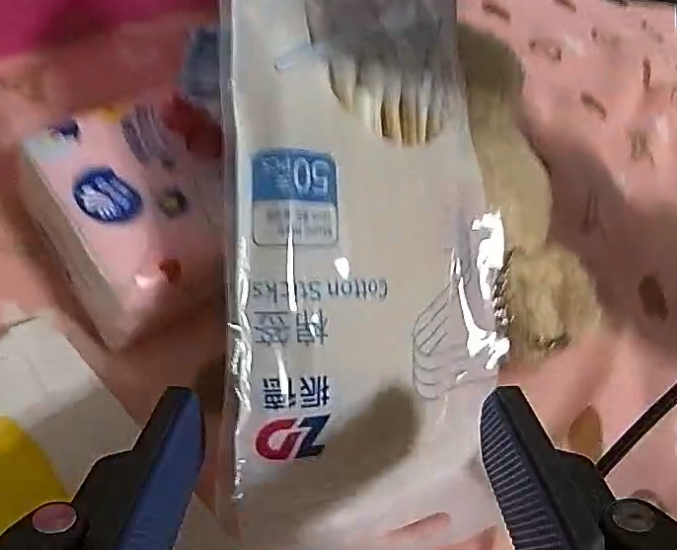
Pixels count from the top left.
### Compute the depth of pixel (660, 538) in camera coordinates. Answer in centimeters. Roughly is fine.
7 centimeters

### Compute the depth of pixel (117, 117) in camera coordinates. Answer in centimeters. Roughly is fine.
15 centimeters

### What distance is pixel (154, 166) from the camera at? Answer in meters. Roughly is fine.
0.14 meters

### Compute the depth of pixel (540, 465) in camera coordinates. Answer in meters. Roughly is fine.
0.09 meters

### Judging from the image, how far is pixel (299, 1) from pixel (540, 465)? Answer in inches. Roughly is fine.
4 inches

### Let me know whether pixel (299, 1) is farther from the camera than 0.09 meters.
Yes

